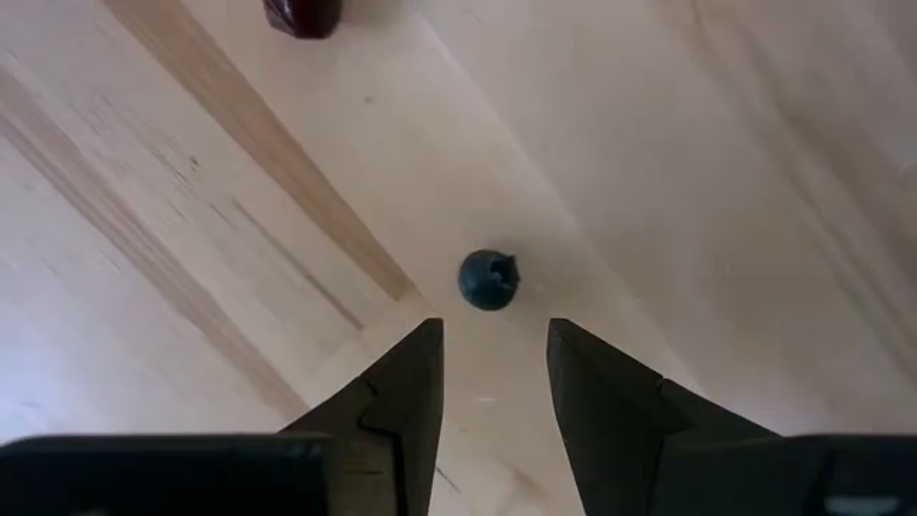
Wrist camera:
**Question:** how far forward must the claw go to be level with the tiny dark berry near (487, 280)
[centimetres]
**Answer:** 1.0 cm

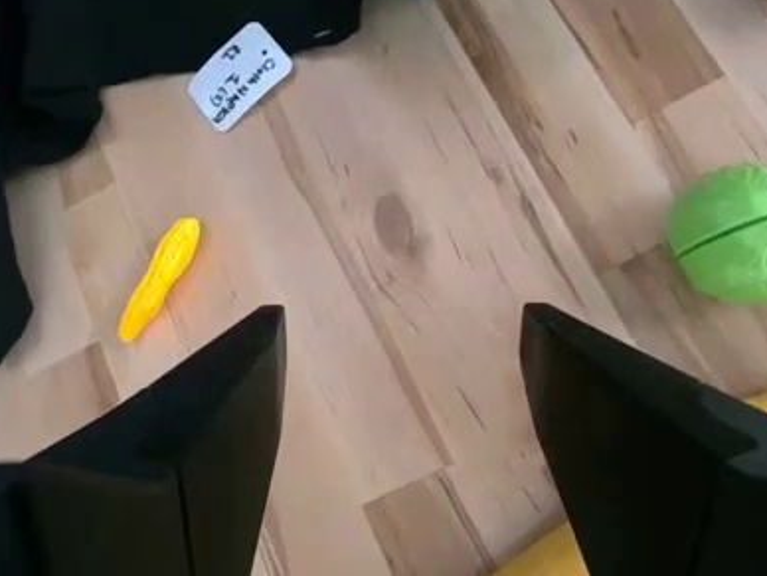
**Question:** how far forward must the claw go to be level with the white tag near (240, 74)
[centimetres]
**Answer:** 22.5 cm

